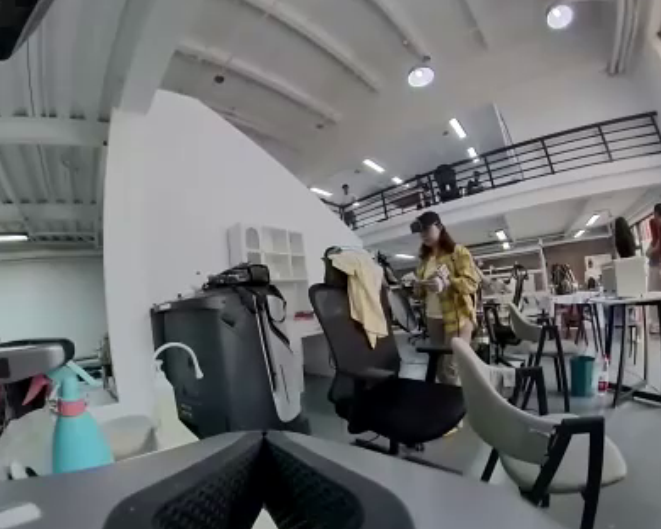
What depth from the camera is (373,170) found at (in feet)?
27.169

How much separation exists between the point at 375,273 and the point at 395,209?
18.359 ft

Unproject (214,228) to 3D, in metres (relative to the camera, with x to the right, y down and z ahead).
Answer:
(-1.196, -0.409, 2.493)

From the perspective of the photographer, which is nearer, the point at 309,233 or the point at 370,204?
the point at 309,233

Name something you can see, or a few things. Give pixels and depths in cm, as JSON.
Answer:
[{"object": "person", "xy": [456, 295], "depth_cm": 157.9}]

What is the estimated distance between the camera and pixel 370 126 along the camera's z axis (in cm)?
661.4

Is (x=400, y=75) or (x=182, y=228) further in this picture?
(x=400, y=75)

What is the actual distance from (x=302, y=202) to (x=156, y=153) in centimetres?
205.3

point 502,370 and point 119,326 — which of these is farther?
point 119,326

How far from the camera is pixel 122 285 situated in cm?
111.1

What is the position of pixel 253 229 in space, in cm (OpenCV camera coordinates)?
(-82.3, -39.3, 269.3)

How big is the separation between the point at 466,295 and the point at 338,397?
3.286ft

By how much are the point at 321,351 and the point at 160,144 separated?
3.010 metres

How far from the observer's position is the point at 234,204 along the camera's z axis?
2.763 metres

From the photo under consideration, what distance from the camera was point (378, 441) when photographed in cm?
124.0

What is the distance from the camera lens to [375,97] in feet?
20.699

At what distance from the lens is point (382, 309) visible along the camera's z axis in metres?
1.344

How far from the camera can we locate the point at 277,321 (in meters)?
1.379
